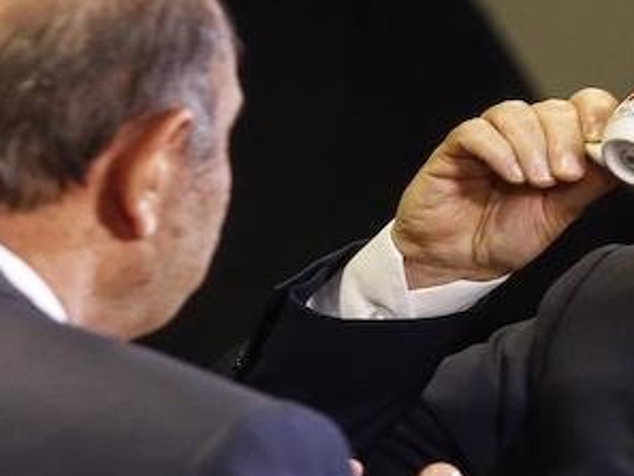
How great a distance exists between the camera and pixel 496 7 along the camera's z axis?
10986 mm

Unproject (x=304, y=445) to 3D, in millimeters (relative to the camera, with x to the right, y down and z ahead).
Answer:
(-7, 107, 2943)

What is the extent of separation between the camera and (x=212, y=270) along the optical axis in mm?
6621

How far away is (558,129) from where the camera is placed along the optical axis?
4.12m

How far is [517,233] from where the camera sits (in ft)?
13.7

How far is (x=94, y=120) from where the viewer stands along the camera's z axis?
10.0 feet

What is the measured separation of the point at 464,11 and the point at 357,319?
2852 mm

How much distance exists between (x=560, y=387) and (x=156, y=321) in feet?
3.11

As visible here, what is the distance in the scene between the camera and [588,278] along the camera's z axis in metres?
4.44

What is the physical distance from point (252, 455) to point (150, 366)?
10cm

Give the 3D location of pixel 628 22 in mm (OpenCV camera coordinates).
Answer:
(595, -411, 10848)

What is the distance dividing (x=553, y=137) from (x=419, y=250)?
17 cm

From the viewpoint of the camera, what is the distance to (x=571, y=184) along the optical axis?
4.16 meters

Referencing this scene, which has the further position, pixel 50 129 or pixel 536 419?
pixel 536 419

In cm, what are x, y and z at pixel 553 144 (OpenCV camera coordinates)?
(17, -7, 409)

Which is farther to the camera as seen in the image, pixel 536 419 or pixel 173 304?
pixel 536 419

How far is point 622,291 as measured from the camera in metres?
4.39

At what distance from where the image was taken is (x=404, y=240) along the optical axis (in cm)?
422

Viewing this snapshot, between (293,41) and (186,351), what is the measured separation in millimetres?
636

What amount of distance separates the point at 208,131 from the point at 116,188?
0.09 m
